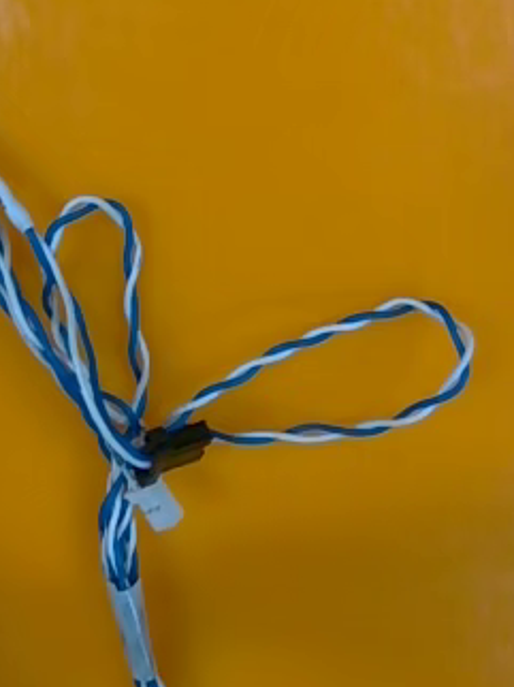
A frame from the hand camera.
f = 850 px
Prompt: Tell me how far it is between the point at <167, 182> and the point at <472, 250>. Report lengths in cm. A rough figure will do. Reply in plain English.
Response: About 5 centimetres, straight-line.

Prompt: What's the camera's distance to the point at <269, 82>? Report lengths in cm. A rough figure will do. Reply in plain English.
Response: Approximately 13 centimetres.

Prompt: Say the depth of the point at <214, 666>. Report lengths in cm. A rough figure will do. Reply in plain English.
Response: The camera is 16 centimetres from the point at <214, 666>.

